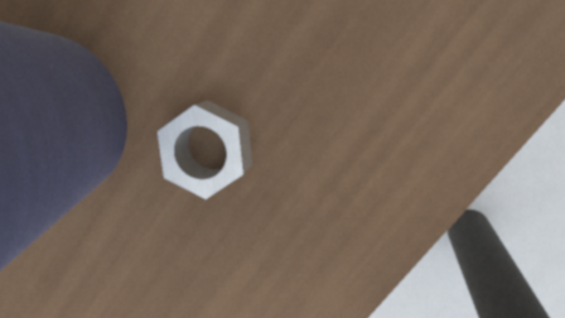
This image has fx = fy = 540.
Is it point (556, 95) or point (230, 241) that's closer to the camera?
point (556, 95)
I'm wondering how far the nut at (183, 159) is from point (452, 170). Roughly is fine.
9 cm
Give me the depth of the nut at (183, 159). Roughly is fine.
17 cm
